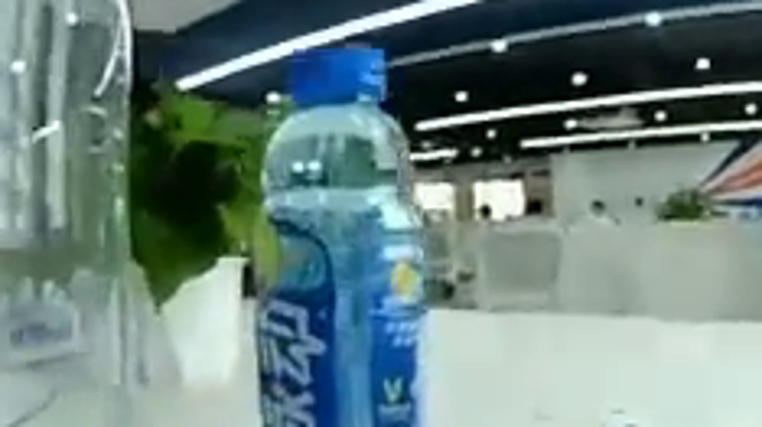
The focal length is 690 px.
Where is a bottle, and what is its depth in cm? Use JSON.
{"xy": [340, 239], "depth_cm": 24.6}
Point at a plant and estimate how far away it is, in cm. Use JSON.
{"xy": [197, 151], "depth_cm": 63.6}
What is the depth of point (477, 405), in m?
0.568
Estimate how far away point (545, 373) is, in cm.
67.6
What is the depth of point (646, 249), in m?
1.150
